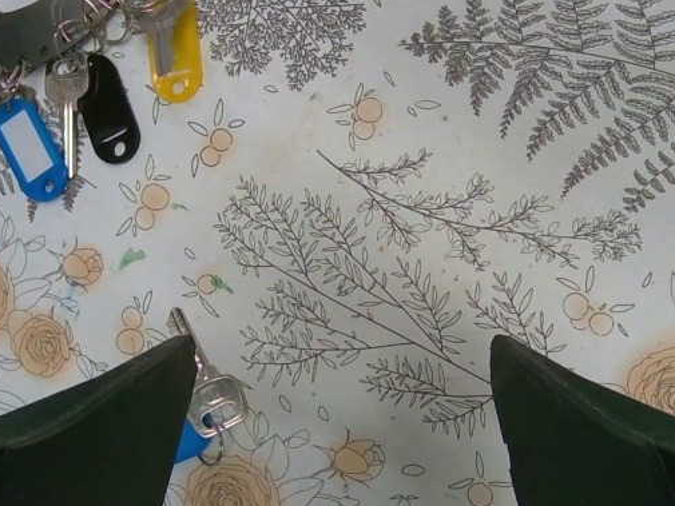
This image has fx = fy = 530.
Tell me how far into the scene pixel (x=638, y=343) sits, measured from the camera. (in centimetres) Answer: Around 17.9 cm.
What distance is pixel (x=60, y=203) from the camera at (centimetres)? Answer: I'd estimate 22.8 cm.
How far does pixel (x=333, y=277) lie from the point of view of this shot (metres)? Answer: It's about 0.202 m away.
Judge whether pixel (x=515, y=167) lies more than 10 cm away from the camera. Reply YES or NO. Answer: YES.
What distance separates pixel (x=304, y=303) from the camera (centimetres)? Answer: It's 20.4 cm away.
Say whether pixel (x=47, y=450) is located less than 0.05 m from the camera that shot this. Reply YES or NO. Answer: NO.
